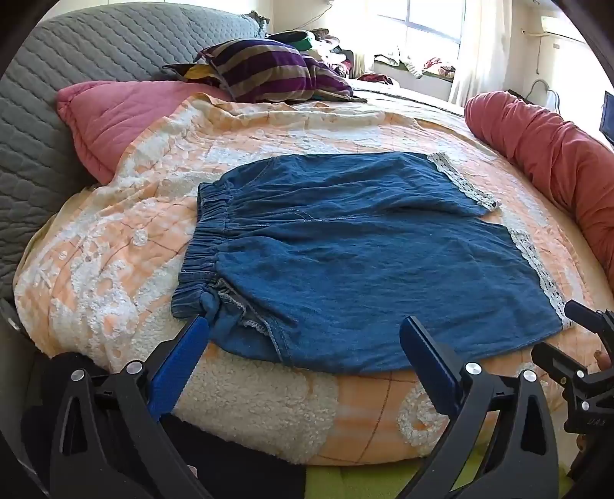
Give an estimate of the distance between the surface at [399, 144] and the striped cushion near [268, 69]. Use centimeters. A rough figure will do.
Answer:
about 45cm
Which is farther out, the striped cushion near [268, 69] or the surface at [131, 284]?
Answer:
the striped cushion near [268, 69]
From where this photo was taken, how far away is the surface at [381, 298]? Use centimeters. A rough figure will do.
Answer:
about 20cm
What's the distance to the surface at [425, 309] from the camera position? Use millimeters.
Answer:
about 189mm
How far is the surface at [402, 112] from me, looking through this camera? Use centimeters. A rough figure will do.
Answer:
about 76cm
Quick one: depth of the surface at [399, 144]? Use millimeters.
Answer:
about 488mm
